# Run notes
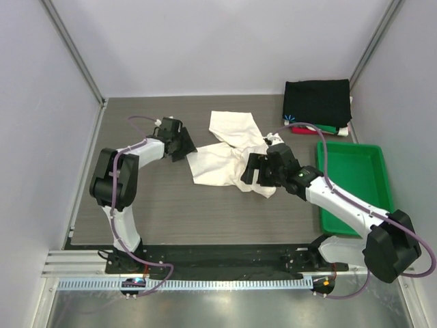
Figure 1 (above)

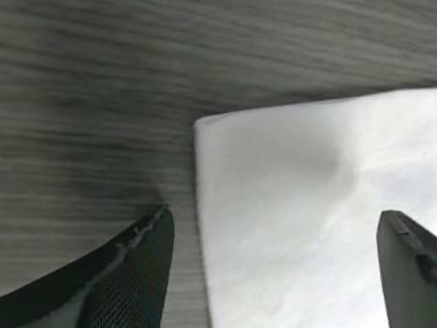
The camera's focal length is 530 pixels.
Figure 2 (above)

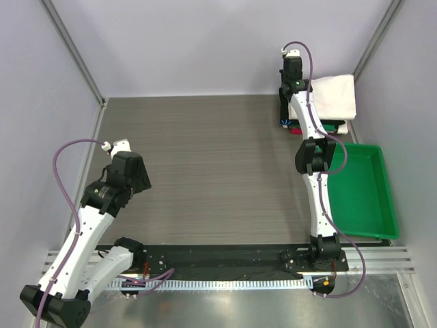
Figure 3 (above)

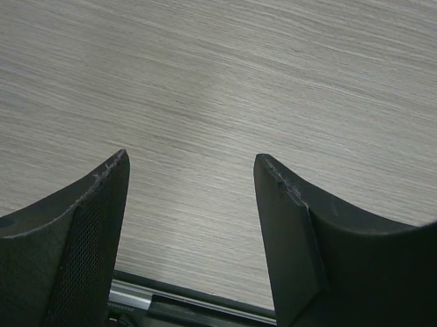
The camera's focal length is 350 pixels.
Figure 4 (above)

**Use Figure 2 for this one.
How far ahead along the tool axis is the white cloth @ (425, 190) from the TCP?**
Around 30 mm.

